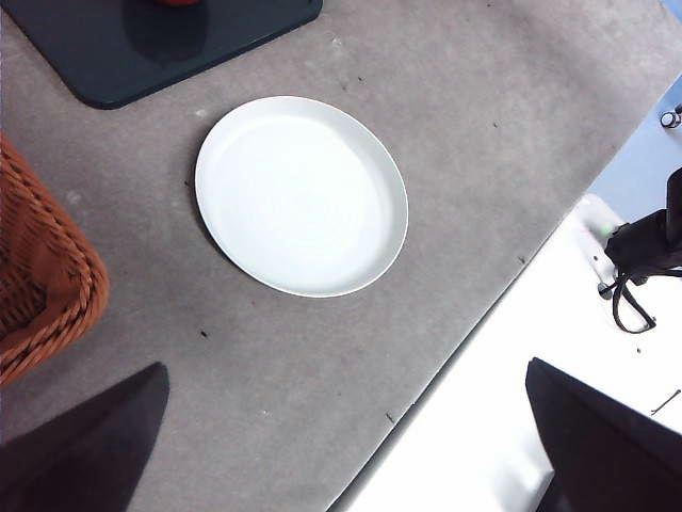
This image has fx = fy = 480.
**How far away from the viewer does the plate seen at (301, 194) sit in inches?**
16.7

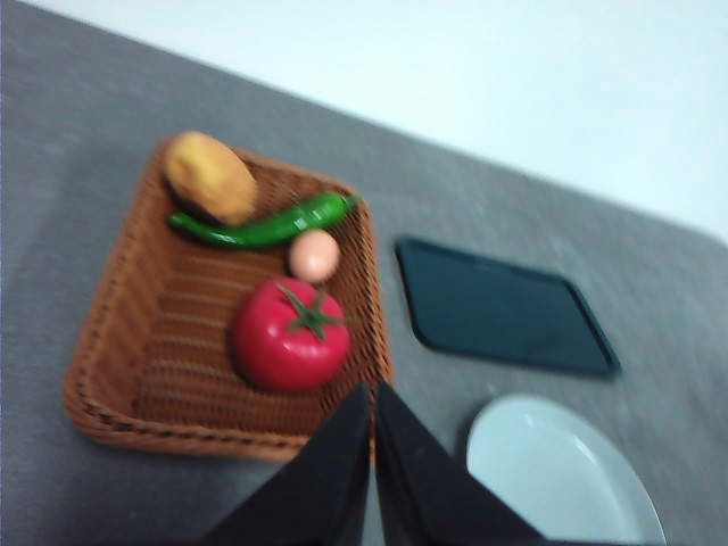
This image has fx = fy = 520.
**How far away from the viewer does the orange-tan potato seen at (211, 175) sit in inches?**
15.7

